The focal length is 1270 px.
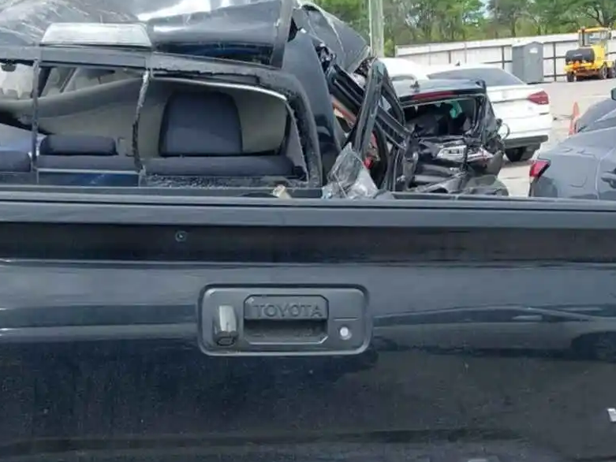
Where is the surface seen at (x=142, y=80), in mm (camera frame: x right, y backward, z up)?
(-576, -4440, 522)

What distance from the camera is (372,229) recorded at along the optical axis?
2.67m

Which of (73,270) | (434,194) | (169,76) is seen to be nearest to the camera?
(73,270)

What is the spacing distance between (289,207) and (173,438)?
0.53m

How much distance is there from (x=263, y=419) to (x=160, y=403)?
224 mm

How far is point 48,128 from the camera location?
4.80 meters

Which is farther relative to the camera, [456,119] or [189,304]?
[456,119]

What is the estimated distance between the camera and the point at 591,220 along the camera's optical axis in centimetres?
285

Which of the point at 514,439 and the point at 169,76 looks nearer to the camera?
the point at 514,439

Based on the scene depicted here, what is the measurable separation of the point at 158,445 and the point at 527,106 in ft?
55.8

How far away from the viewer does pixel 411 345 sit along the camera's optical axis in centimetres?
272

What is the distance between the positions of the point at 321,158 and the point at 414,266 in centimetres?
202

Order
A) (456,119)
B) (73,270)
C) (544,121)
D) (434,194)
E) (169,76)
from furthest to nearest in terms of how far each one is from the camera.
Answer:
(544,121)
(456,119)
(169,76)
(434,194)
(73,270)

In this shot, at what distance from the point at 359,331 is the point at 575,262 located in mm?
527

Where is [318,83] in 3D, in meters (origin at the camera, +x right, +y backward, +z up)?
(0.04, -5.33, 0.60)

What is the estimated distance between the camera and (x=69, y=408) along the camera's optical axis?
8.20 feet

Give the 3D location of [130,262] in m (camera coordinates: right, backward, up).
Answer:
(-0.36, -2.55, -0.06)

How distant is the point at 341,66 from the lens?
20.1 ft

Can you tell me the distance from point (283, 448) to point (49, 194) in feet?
2.38

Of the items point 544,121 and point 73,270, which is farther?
point 544,121

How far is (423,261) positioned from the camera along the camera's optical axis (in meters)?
2.75

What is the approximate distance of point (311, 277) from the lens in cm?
266

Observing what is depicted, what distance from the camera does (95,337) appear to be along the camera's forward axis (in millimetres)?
2507
